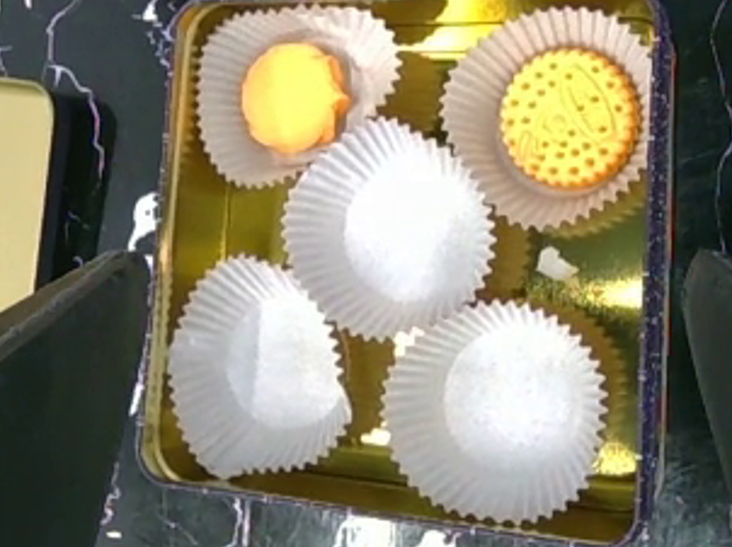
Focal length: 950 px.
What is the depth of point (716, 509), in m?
0.311
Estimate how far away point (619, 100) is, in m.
0.317
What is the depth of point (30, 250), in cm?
40.7
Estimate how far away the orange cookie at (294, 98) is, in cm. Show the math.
Physical span ≈ 4.1 cm
Edges: (244, 108), (346, 88)
Span in the image = sqrt((346 - 244)^2 + (108 - 88)^2) = 104 px
Distance = focal length * physical span / span in the image = 950 * 4.1 / 104 = 37.5 cm
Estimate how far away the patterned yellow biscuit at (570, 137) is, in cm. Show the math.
Physical span ≈ 4.8 cm
Edges: (570, 49), (570, 189)
Span in the image = 189 - 49 = 140 px
Distance = focal length * physical span / span in the image = 950 * 4.8 / 140 = 32.6 cm
